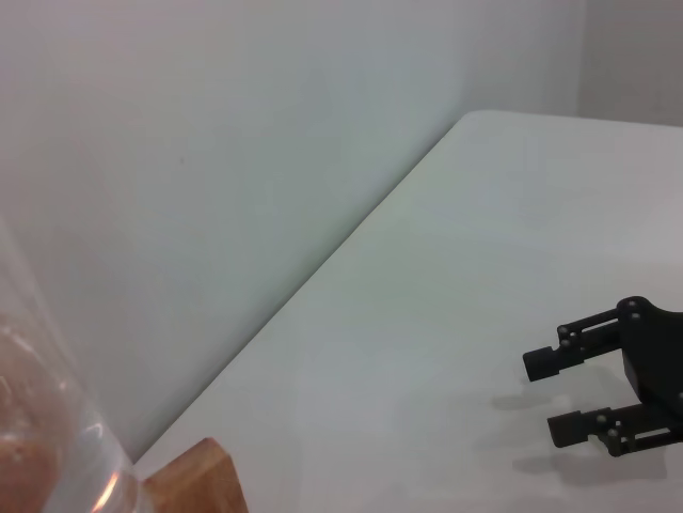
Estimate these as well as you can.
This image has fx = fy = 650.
From the camera's point of view, is the stand at 192,480 or point 75,21 farther away?
Options: the stand at 192,480 | point 75,21
Answer:
point 75,21
For this image, determine the depth of point 551,180.
Options: 2.223 m | 0.653 m | 1.205 m | 0.354 m
Answer:
0.653 m
Which object has the greater depth, point 581,105 or point 226,429?
Options: point 226,429 | point 581,105
Answer:
point 581,105
how far between point 226,429 and the stand at 192,480
Options: 0.335 m | 0.941 m | 0.200 m | 0.562 m
Answer:
0.200 m
Is point 275,393 nearer the camera than point 343,156 is?
Options: No | Yes
Answer:
Yes
does the camera sit more than 0.8 m from point 149,168
Options: No | Yes
Answer:
No
